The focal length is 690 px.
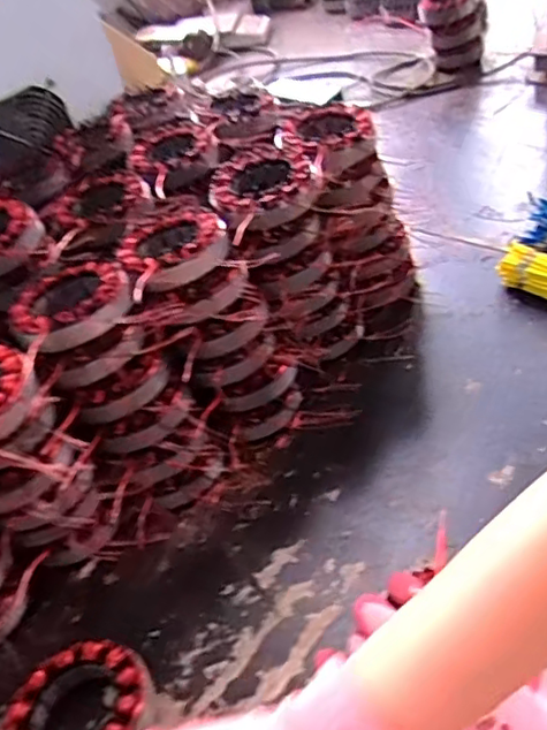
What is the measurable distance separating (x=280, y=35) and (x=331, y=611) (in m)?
1.335

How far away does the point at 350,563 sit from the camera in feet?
1.619

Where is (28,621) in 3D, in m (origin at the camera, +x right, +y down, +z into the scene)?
(-0.182, 0.191, 0.522)

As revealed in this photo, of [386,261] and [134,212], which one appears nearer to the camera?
[134,212]

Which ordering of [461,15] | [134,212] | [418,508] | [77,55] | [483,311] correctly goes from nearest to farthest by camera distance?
[418,508]
[134,212]
[483,311]
[77,55]
[461,15]

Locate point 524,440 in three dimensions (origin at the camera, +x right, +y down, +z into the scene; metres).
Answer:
(0.197, 0.059, 0.534)

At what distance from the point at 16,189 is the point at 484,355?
0.490 meters

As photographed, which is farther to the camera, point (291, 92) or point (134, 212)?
point (291, 92)

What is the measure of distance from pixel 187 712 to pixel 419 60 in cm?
110.4

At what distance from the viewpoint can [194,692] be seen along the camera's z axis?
44.8 cm

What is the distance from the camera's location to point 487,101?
1.031 meters

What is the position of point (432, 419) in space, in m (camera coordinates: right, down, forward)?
(0.135, 0.046, 0.579)

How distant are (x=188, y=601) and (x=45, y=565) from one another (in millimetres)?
128

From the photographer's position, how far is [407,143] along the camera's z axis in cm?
94.6

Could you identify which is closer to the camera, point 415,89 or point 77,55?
point 77,55

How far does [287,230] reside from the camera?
0.566m

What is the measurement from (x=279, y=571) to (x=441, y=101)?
32.89 inches

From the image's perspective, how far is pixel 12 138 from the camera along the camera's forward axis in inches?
29.65

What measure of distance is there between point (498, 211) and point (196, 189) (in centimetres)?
35.6

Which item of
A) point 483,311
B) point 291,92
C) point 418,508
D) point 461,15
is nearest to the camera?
point 418,508

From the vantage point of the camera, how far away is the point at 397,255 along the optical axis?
69.0 centimetres

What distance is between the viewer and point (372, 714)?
0.258 m

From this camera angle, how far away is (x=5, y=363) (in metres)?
0.455
